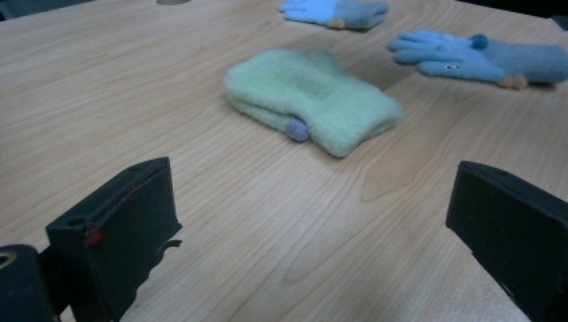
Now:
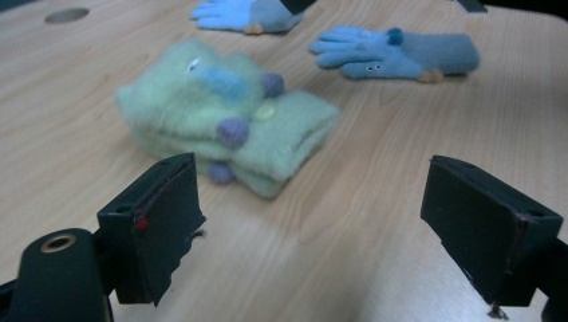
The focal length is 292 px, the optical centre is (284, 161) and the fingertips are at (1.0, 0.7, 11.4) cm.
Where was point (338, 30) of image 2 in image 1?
[419, 32]
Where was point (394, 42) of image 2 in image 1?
[477, 46]
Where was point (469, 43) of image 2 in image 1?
[562, 54]
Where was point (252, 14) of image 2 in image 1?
[336, 11]
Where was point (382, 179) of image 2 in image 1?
[449, 162]
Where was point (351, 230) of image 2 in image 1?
[413, 198]
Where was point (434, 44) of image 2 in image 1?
[521, 53]
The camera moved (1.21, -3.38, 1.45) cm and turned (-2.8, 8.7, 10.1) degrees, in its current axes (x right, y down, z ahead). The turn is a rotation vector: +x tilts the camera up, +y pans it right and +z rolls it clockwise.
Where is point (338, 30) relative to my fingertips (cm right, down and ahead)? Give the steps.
Same point in image 1: (419, 32)
Lens distortion: small
With the camera's turn undone = (419, 32) rotated by (2.8, -8.7, -10.1) degrees = (346, 4)
Shift in y = 4 - 30 = -26 px
Pixels from centre = 4 - 161 = -157 px
Depth = (focal length * move down - pixels from centre * move ahead) / shift = (292 * (-3.38) - (-157) * 1.45) / (-26) = (-986.96 - (-227.65)) / (-26) = -759.31 / (-26) = 29.2 cm
Right of the camera = (x - centre x) * depth / focal length = (338 - 284) * 29.2 / 292 = 5.4 cm
Down from the camera = (y - centre y) * depth / focal length = (30 - 161) * 29.2 / 292 = -13.1 cm
From the fingertips = (right, down, depth) - fingertips = (5.4, -13.1, 29.2) - (1.0, 0.7, 11.4) = (4.4, -13.8, 17.8) cm
Between the fingers? no
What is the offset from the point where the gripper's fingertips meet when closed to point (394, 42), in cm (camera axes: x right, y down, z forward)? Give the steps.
Same point in image 1: (477, 46)
Lens distortion: small
With the camera's turn undone = (477, 46) rotated by (2.8, -8.7, -10.1) degrees = (400, 12)
Shift in y = 12 - 42 = -30 px
Pixels from centre = 12 - 161 = -149 px
Depth = (focal length * move down - pixels from centre * move ahead) / shift = (292 * (-3.38) - (-149) * 1.45) / (-30) = (-986.96 - (-216.05)) / (-30) = -770.91 / (-30) = 25.7 cm
Right of the camera ~ 9.8 cm
Down from the camera ~ -10.6 cm
From the fingertips = (right, down, depth) - fingertips = (9.8, -10.6, 25.7) - (1.0, 0.7, 11.4) = (8.8, -11.3, 14.3) cm
Between the fingers? no
